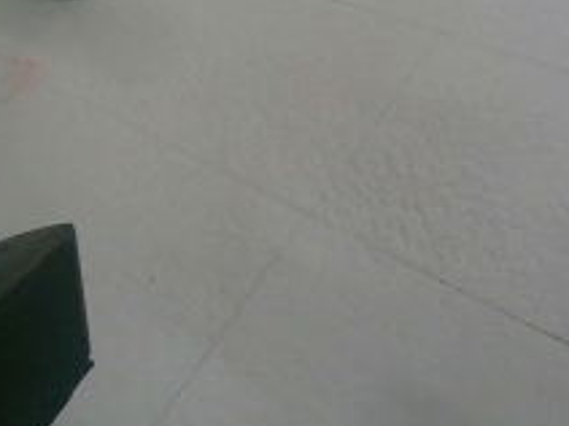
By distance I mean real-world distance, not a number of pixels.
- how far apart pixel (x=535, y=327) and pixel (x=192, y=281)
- 10.5 centimetres.
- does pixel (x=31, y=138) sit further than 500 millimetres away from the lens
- No.
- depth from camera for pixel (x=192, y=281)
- 19.3 centimetres.
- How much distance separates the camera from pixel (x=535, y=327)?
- 16.2 centimetres.
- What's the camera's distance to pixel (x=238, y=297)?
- 18.6 centimetres.
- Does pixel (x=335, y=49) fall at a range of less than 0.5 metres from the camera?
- Yes.
